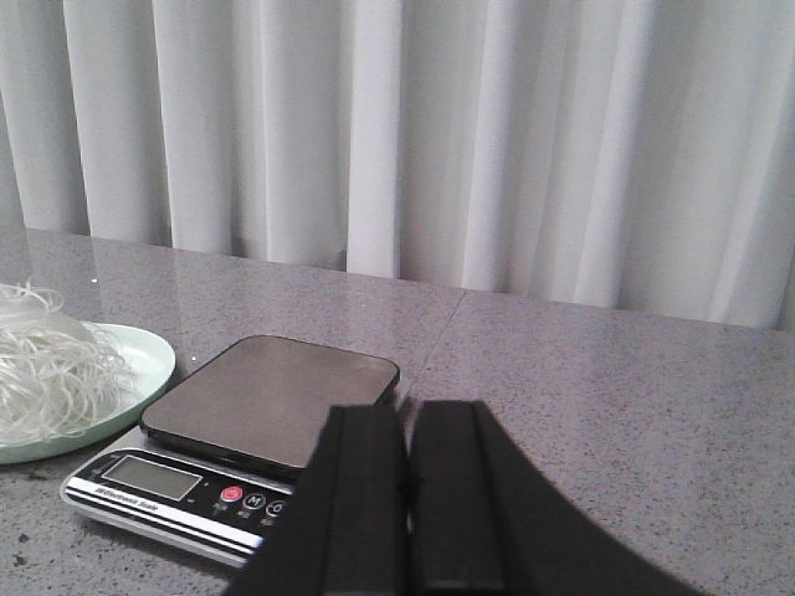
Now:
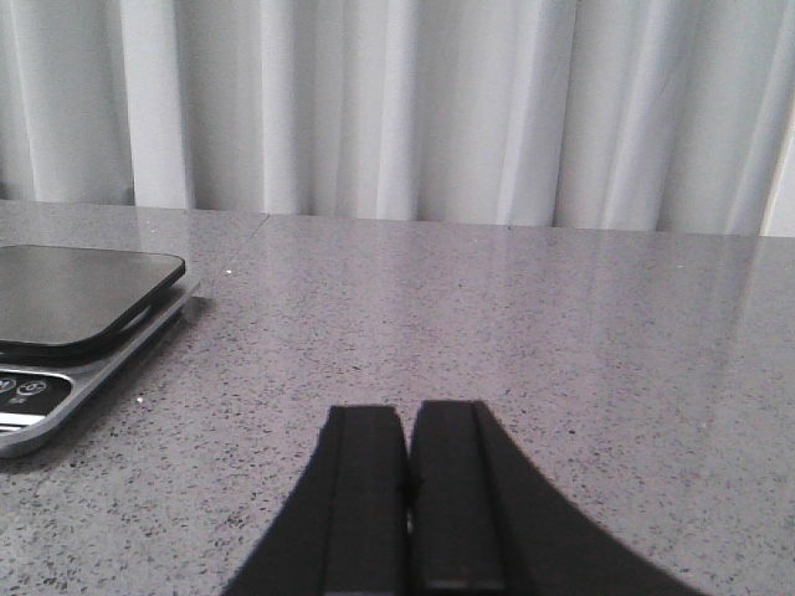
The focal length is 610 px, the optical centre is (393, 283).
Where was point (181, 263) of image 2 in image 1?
[397, 371]
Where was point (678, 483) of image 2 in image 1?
out of view
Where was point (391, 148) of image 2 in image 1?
[598, 235]
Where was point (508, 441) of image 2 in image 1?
on the gripper
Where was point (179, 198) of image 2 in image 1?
[385, 267]
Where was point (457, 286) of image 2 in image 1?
[666, 411]
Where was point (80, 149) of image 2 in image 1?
[306, 218]
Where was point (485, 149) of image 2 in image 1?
[704, 240]
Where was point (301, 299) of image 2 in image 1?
[500, 410]
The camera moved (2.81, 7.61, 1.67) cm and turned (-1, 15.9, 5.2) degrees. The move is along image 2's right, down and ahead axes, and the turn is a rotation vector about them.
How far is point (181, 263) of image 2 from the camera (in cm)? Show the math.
Same point in image 1: (397, 371)
Lens distortion: small
With the camera's turn undone = (397, 371) rotated by (1, -15.9, -5.2) degrees = (232, 370)
Disparity in y = 370 - 263 = 107 px
Pixels from centre = 370 - 283 = 87 px
Depth = (focal length · move down - pixels from centre · move ahead) / disparity = (610 · 7.61 - 87 · 1.67) / 107 = (4642.1 - 145.29) / 107 = 4496.81 / 107 = 42.0 cm
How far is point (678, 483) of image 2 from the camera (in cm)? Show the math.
Same point in image 1: out of view, so can't triangulate
Depth by eye ≈ 28.0 cm
